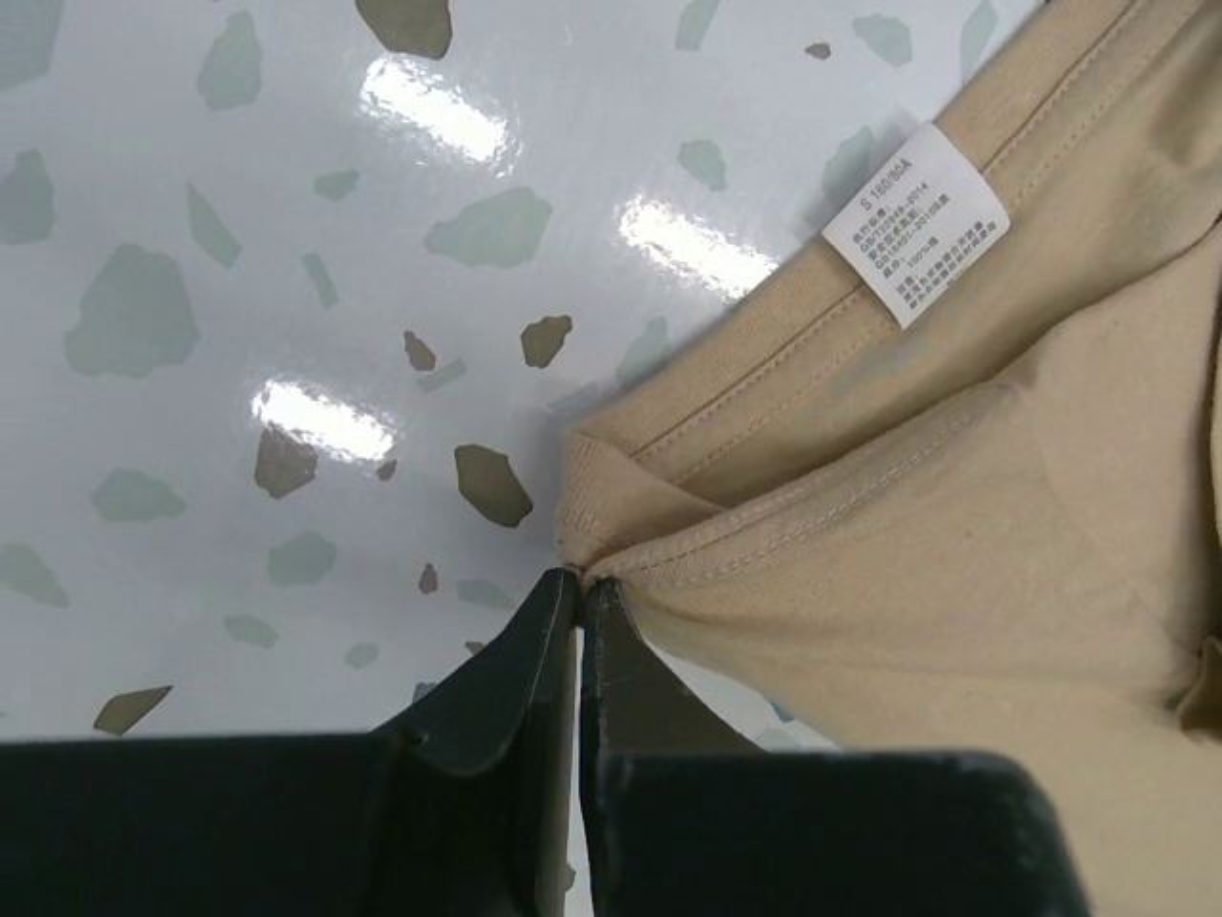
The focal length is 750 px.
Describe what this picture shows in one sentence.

A dark gripper pinches the edge of a tan garment with a white printed label, lying on a glossy pale surface speckled with green and brown chips.

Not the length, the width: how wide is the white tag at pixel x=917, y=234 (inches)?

around 1.3 in

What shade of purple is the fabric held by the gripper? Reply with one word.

Tan

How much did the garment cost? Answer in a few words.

Can't tell from the photo.

